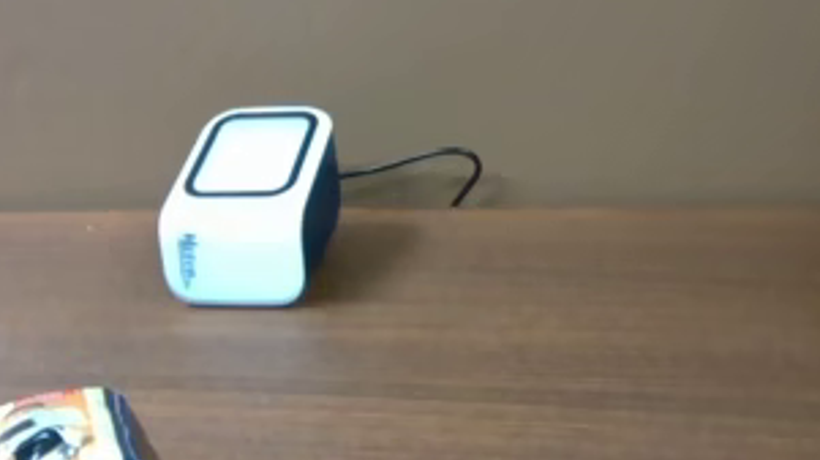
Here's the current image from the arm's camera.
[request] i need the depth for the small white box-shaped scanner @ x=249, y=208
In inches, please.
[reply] 20.2 in
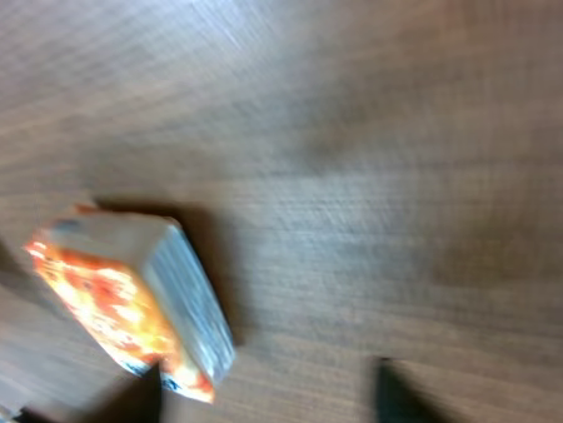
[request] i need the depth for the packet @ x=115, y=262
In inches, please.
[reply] 4.4 in
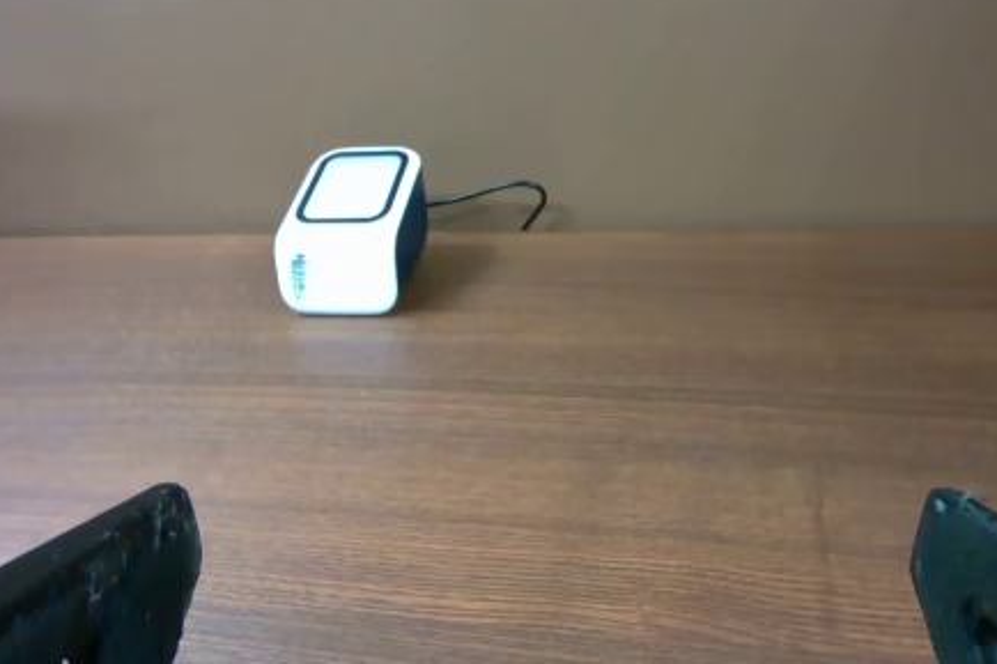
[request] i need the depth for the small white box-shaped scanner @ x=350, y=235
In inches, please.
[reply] 20.2 in
